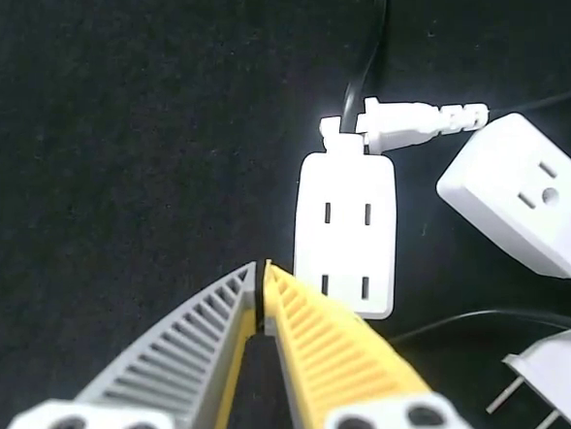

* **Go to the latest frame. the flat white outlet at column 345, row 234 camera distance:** 128 mm
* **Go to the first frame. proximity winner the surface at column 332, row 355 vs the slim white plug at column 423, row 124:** the surface at column 332, row 355
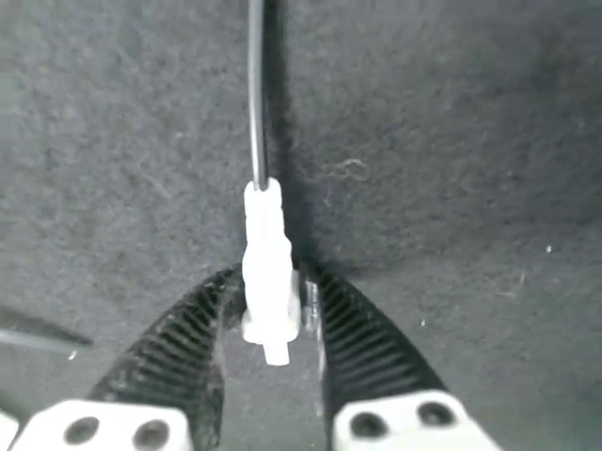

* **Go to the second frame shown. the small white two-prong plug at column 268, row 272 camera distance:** 103 mm
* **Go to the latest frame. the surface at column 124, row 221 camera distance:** 112 mm
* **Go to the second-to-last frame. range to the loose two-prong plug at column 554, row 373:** 130 mm
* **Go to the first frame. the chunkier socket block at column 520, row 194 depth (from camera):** 129 mm
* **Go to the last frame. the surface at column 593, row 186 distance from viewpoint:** 96 mm
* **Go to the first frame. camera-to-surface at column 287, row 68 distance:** 162 mm
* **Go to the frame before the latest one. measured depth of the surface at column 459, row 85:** 160 mm
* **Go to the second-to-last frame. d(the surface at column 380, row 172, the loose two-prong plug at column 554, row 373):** 77 mm
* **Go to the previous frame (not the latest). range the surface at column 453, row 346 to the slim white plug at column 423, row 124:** 71 mm
